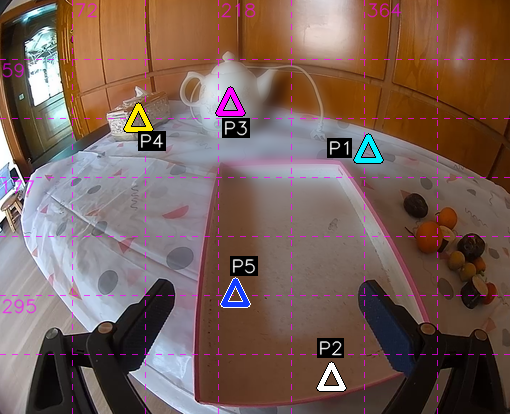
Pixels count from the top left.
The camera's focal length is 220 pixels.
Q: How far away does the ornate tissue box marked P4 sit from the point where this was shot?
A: 50.1 cm.
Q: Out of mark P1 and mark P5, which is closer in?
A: Mark P5.
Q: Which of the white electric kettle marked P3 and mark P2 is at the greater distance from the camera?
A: The white electric kettle marked P3.
